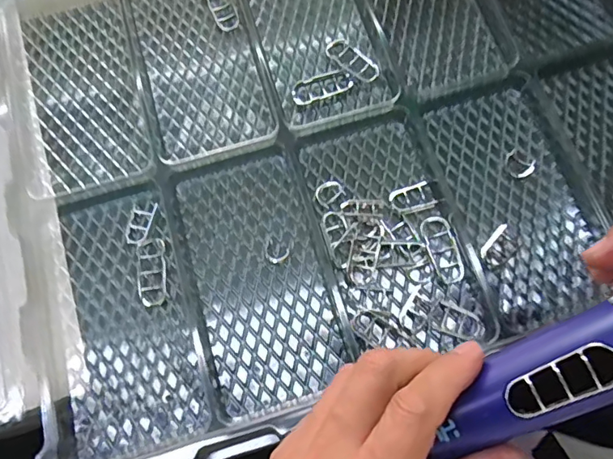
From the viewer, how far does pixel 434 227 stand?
15.66 inches

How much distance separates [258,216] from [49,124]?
0.664 feet

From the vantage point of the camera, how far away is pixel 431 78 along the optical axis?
438 mm

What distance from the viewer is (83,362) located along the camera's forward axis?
0.376 meters

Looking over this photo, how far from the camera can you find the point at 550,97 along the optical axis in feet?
1.390

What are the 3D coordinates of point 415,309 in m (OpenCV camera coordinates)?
(0.082, 0.060, 0.383)

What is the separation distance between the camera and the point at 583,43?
1.446 feet

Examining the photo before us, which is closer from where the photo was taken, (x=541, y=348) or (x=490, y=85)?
(x=541, y=348)

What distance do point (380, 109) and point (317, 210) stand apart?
103mm

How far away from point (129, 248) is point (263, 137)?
0.461 ft

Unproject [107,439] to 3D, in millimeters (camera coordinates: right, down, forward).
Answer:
(-140, 148, 362)

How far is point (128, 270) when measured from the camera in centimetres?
39.6

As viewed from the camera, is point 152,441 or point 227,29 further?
point 227,29

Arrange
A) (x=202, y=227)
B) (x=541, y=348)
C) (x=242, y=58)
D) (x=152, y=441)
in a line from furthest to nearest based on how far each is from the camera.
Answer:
(x=242, y=58) > (x=202, y=227) > (x=152, y=441) > (x=541, y=348)

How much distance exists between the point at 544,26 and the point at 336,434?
0.414 metres

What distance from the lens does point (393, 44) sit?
0.450 metres

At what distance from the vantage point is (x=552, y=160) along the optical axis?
15.99 inches

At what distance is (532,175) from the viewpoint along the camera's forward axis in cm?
40.7

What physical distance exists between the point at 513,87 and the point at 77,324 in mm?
400

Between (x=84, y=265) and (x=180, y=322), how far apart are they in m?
0.090

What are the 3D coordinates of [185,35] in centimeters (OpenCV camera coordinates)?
(-11.2, -17.9, 46.1)

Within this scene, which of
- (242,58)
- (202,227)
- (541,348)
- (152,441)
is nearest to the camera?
(541,348)

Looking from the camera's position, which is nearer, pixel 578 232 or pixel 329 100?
pixel 578 232
